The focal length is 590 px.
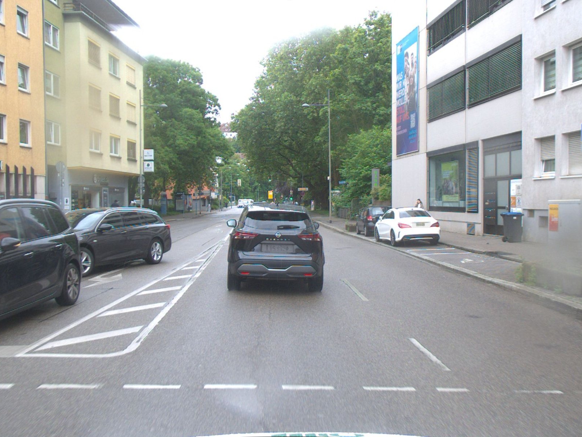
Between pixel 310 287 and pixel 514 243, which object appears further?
pixel 514 243

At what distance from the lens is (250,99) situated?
70922 millimetres

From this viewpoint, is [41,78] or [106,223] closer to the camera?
[106,223]

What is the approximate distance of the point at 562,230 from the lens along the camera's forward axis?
1877 centimetres

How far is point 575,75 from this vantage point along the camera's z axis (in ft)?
64.2

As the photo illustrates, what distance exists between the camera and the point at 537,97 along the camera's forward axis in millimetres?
20983

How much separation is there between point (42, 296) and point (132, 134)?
4126 centimetres

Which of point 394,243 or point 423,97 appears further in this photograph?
point 423,97

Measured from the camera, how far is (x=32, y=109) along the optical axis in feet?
110

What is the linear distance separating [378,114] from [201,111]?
2570cm

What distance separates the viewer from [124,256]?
555 inches

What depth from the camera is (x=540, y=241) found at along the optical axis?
21.2 metres

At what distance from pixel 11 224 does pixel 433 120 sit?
26626mm

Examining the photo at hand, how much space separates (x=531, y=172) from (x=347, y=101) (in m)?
40.0

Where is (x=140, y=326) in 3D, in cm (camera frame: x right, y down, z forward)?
(-214, 146, 833)

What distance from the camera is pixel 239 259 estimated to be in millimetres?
10154

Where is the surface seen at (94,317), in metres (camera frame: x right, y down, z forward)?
(-3.05, 1.46, 9.09)

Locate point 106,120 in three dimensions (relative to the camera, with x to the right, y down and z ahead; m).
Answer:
(-13.22, -6.64, 41.83)

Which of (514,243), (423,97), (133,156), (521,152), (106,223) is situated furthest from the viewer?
(133,156)

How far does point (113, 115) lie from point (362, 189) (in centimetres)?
2122

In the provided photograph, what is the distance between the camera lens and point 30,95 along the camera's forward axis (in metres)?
33.2

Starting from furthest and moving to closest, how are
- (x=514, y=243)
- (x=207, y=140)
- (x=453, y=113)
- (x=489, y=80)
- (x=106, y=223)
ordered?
1. (x=207, y=140)
2. (x=453, y=113)
3. (x=489, y=80)
4. (x=514, y=243)
5. (x=106, y=223)

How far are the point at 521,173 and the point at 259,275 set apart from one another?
631 inches
